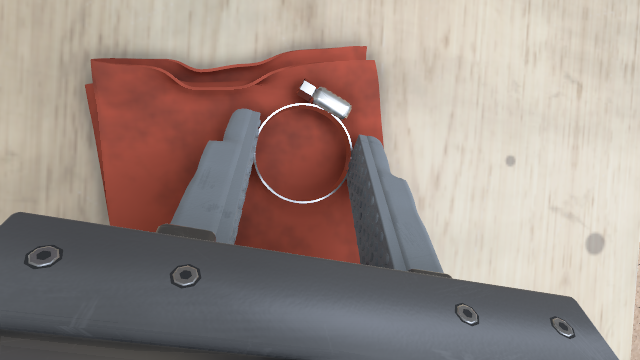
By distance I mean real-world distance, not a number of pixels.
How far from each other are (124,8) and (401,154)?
13.9 cm

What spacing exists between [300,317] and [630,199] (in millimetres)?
225

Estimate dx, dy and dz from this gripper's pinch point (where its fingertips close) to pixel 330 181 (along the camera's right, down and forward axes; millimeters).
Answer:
(11, 16, 12)

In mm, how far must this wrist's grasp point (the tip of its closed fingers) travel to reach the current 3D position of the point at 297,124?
13

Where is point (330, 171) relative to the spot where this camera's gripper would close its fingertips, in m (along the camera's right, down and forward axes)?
(0.011, 0.012, 0.012)

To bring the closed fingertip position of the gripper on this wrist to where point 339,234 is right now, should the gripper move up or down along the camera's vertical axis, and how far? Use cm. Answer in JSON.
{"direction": "down", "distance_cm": 4.1}

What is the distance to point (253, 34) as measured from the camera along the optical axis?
0.161 metres

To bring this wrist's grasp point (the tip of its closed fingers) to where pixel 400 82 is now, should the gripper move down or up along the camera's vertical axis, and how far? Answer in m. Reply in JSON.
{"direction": "up", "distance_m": 0.032}

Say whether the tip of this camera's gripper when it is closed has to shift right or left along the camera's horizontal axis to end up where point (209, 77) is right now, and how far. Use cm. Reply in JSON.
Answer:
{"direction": "left", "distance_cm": 4.1}

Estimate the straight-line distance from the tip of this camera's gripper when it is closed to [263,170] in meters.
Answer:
0.023

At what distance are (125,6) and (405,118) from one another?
13.4cm

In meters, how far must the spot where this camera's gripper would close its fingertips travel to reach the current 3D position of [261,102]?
0.027

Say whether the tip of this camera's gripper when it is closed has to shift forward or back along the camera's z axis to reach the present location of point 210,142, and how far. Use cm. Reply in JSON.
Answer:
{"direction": "back", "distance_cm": 3.7}

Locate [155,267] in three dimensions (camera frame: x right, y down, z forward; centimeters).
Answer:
(-2.6, 1.4, 5.7)

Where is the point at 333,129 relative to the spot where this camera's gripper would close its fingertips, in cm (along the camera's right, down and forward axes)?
(1.2, -0.8, 1.1)

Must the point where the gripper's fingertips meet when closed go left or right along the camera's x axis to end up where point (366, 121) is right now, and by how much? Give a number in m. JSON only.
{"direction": "right", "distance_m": 0.028}

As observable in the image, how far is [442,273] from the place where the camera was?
0.090 meters

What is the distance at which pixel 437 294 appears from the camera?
0.068 m

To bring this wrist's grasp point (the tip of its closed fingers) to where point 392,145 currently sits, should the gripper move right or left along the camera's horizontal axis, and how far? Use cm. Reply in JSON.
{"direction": "right", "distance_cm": 4.1}

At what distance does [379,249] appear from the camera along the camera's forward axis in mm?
100
